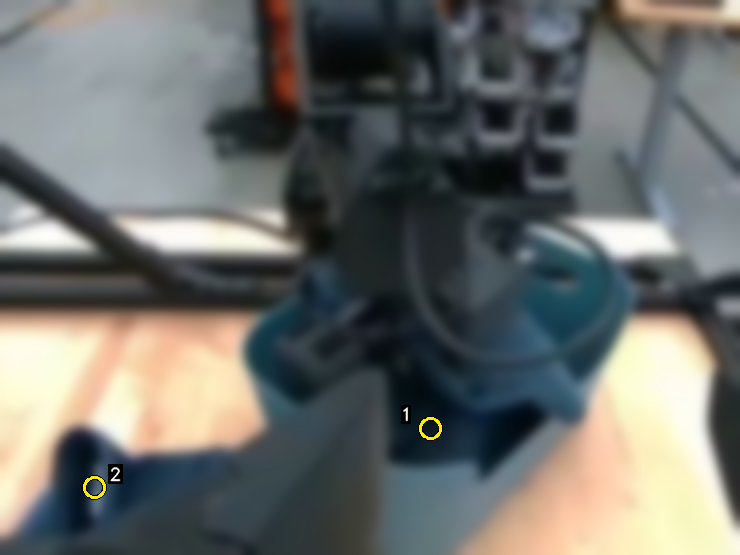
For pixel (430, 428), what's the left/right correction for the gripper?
About 4.1 centimeters to the left, I think.
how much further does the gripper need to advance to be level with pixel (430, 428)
Approximately 31.3 centimeters.
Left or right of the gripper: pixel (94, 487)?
The answer is left.
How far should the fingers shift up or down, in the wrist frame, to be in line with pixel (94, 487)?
About 21.8 centimeters down.
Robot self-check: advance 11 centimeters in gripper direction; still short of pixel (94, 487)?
yes
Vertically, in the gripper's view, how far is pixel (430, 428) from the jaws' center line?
I'd say 20.7 centimeters down.
